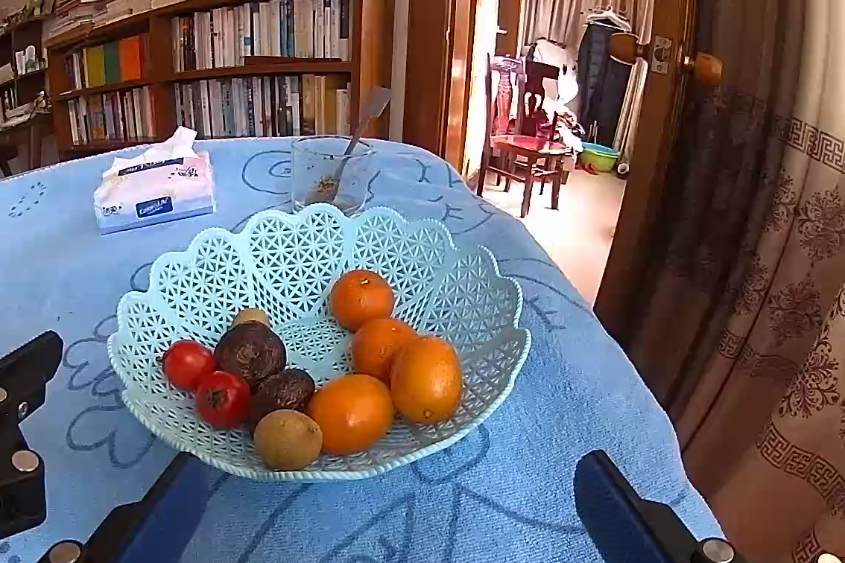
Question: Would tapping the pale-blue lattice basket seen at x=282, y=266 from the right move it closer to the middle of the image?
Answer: no

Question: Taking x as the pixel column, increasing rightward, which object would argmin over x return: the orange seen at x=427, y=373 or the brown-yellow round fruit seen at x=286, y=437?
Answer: the brown-yellow round fruit

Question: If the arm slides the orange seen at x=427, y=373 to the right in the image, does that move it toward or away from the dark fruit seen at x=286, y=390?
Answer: away from

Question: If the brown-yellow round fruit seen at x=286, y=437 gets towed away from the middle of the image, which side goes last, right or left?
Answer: right

